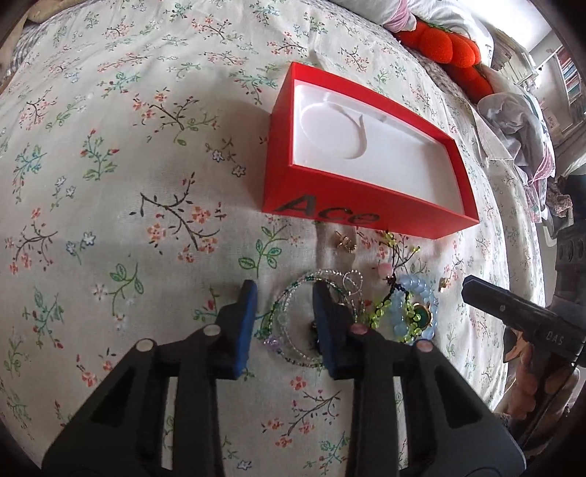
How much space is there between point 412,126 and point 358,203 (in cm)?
11.4

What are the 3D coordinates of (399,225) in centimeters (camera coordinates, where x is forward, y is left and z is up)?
(15.6, -8.9, 0.4)

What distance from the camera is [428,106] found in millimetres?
312

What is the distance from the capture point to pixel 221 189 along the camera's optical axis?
5.42 inches

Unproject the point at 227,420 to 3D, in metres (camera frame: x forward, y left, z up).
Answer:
(0.095, 0.033, -0.112)

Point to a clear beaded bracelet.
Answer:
[293,312]

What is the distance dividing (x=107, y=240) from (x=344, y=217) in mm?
150

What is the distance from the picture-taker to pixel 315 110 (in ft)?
0.459

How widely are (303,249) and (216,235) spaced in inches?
2.22

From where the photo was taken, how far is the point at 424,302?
0.526 feet

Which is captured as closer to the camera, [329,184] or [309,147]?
[329,184]

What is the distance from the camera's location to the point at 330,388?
12.4cm

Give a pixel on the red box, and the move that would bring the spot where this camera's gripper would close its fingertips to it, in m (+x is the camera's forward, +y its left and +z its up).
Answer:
(366, 217), offset (0.014, -0.056, 0.044)

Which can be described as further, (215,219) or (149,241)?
(215,219)

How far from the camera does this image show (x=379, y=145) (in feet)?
0.493

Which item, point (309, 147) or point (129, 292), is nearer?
point (129, 292)

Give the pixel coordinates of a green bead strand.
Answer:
(381, 312)

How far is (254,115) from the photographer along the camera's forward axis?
160mm

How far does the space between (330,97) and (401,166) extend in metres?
0.075

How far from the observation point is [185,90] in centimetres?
15.0

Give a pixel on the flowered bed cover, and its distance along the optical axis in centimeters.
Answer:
(128, 183), 11.3 centimeters
